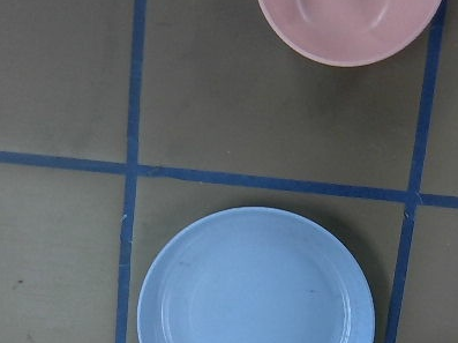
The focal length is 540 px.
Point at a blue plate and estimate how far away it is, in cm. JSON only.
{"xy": [255, 319], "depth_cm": 47.8}
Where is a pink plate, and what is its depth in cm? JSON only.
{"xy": [343, 15], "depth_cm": 42.1}
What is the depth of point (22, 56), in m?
0.45
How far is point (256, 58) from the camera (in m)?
0.44
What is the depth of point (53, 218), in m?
0.47
